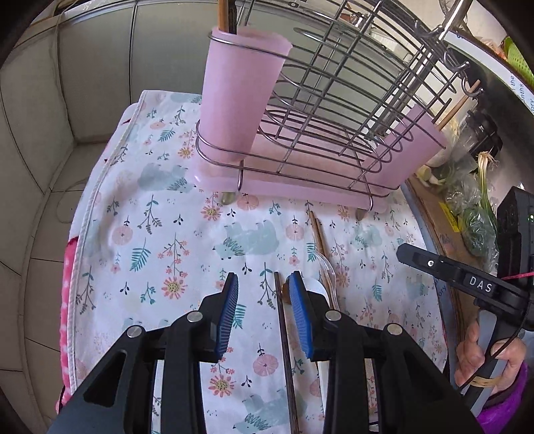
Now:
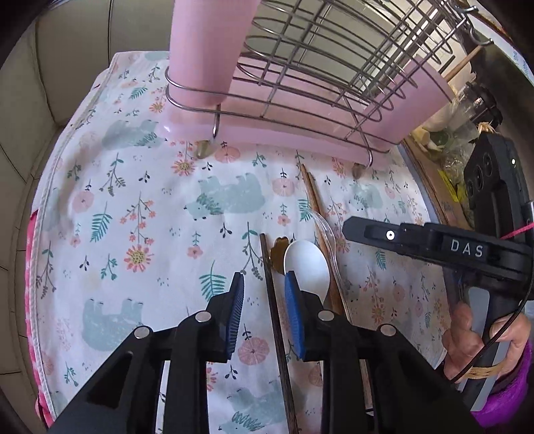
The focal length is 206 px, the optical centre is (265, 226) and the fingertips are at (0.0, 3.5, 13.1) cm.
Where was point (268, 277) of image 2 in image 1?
[280, 307]
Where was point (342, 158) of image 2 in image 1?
[345, 205]
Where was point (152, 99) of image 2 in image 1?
[180, 144]
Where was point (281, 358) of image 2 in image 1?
[287, 370]
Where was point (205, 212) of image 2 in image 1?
[230, 253]
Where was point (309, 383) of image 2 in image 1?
[309, 394]
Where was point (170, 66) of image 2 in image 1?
[200, 123]
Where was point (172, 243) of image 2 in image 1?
[203, 277]
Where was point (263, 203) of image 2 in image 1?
[278, 246]
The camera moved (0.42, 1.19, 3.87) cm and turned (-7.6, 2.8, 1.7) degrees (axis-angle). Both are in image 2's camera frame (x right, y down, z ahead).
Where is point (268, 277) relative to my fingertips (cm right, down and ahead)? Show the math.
In image 1: (280, 307)
Lens distortion: small
With the camera's turn undone = (280, 307) rotated by (7.6, -2.8, -1.7) degrees = (271, 276)
Shift in x = 271 - 268 = 3 px, too small to triangulate
Depth ≈ 15.2 cm
Right of the camera = (x - centre x) * depth / focal length = (268 - 265) * 15.2 / 206 = 0.2 cm
Down from the camera = (y - centre y) * depth / focal length = (277 - 226) * 15.2 / 206 = 3.8 cm
From the fingertips = (right, down, depth) - fingertips = (0.2, 3.8, 15.2) - (0.0, 3.5, 13.1) = (0.2, 0.3, 2.1) cm
Between the fingers? no
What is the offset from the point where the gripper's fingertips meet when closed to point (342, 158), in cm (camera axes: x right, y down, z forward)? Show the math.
In image 1: (345, 205)
Lens distortion: too large to triangulate
Depth ≈ 20.1 cm
Right of the camera ≈ 8.2 cm
Down from the camera ≈ -7.3 cm
From the fingertips = (right, down, depth) - fingertips = (8.2, -7.3, 20.1) - (0.0, 3.5, 13.1) = (8.2, -10.8, 7.0) cm
Between the fingers? no
